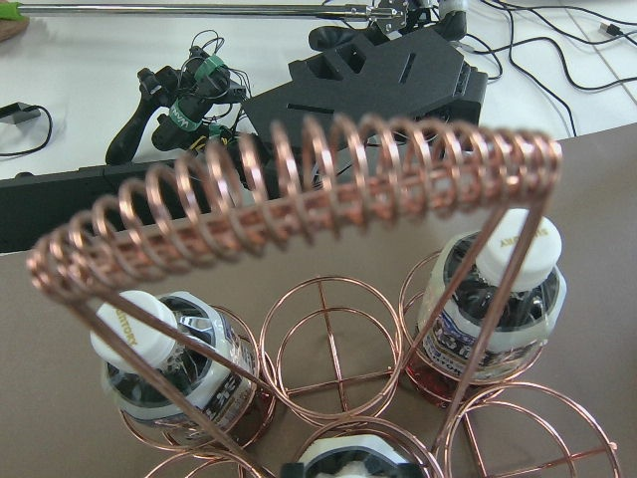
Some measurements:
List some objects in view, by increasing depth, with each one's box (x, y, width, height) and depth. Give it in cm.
- copper wire bottle rack: [28, 115, 593, 363], 7.7 cm
- plastic bottle with white cap: [409, 209, 157, 187], 20.4 cm
- plastic bottle with white cap: [91, 291, 164, 149], 23.0 cm
- black power adapter: [0, 102, 41, 22], 65.6 cm

